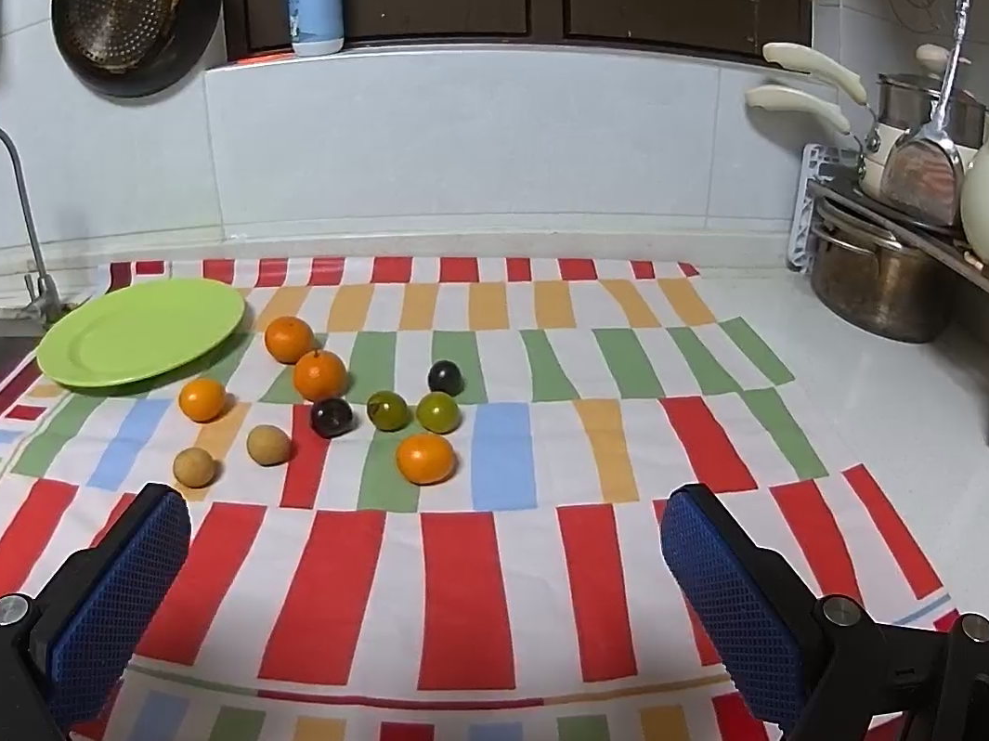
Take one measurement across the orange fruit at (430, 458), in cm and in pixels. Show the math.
Real size ≈ 3.5 cm
Opposite edges: (397, 461), (455, 456)
Size in the image = sqrt((455 - 397)^2 + (461 - 456)^2) = 58 px
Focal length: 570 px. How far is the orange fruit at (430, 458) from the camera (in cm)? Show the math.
Depth = focal length * real size / size in the image = 570 * 3.5 / 58 = 34.4 cm
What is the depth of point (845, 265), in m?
0.494
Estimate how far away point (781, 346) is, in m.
0.467
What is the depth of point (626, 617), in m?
0.243
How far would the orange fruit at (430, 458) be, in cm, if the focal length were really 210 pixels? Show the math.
Depth = focal length * real size / size in the image = 210 * 3.5 / 58 = 12.7 cm
